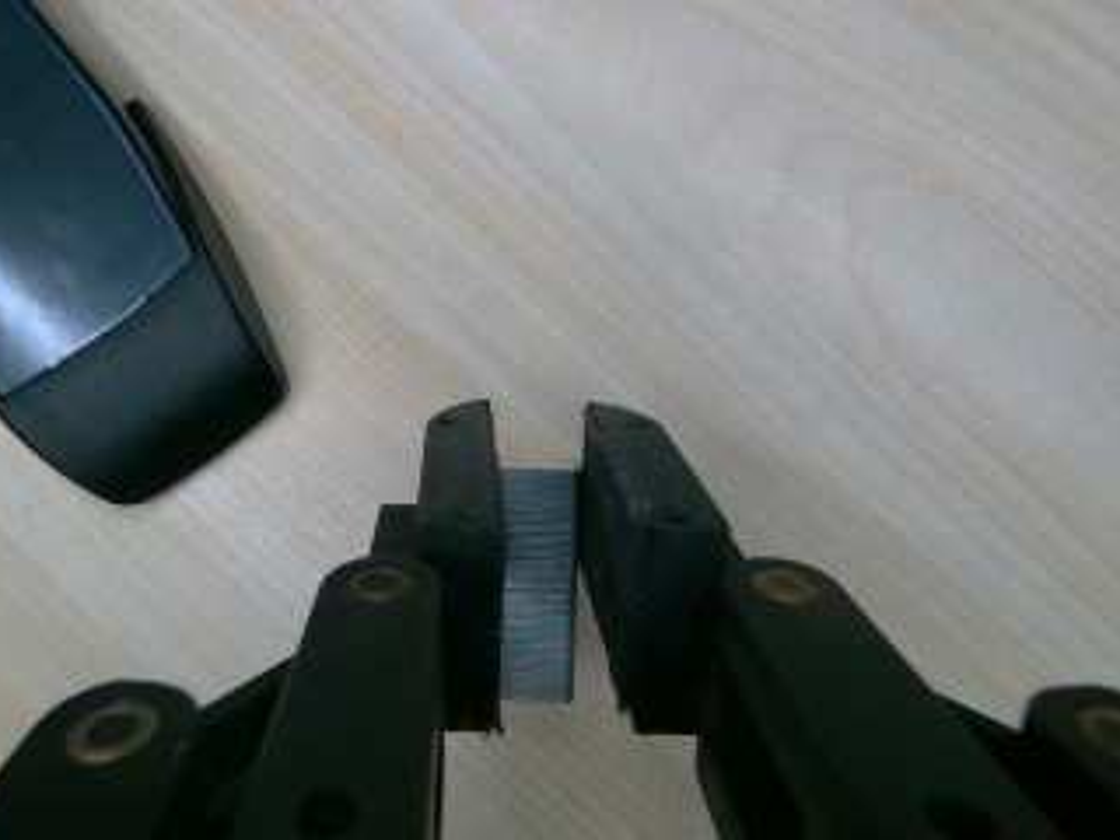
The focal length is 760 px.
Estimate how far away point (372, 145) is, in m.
0.140
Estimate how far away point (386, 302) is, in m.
0.138
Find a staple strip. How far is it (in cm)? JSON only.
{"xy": [537, 582], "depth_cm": 10.1}
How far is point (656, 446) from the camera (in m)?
0.090
